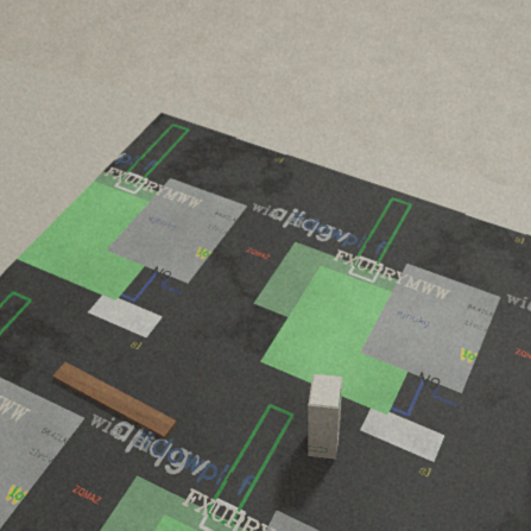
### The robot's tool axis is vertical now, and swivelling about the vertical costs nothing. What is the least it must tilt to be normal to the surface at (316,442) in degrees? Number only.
90

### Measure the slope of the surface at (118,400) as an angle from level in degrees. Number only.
0

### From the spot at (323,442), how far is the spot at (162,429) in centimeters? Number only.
8.9

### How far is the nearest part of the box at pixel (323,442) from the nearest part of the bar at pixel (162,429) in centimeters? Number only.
7.3

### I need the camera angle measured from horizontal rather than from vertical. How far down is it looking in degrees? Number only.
50

